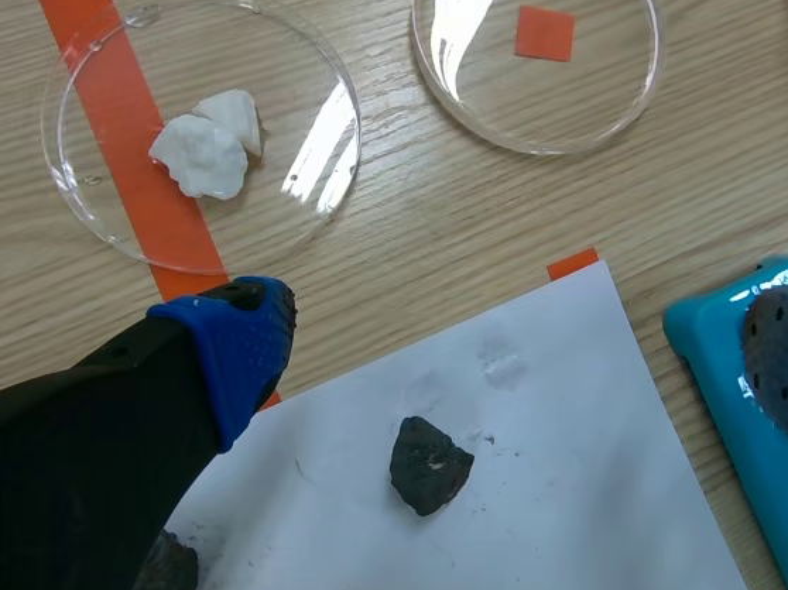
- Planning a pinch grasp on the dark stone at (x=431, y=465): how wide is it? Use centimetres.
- 2.4cm
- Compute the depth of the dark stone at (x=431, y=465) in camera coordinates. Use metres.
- 0.163m
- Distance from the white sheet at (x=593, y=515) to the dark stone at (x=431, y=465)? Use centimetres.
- 6.1cm
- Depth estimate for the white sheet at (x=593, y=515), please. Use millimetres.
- 184mm
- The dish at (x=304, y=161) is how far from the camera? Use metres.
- 0.182m
